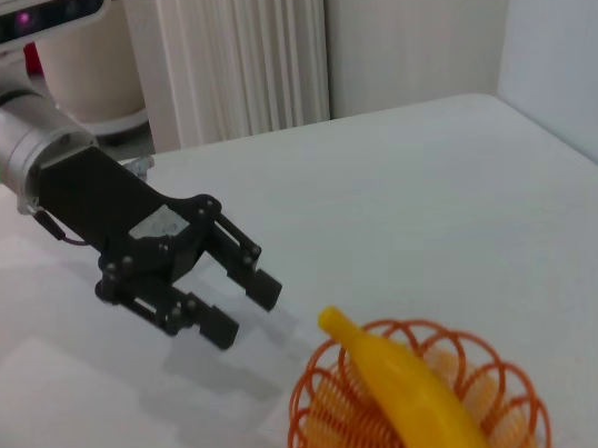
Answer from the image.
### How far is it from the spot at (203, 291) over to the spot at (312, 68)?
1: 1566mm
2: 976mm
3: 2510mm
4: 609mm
2: 976mm

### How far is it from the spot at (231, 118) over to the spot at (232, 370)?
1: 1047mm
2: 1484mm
1: 1047mm

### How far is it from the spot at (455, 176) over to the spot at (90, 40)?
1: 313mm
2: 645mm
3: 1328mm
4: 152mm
3: 1328mm

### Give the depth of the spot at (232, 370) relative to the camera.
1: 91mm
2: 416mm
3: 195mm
2: 416mm

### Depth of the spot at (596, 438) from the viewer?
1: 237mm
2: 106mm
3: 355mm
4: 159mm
3: 355mm

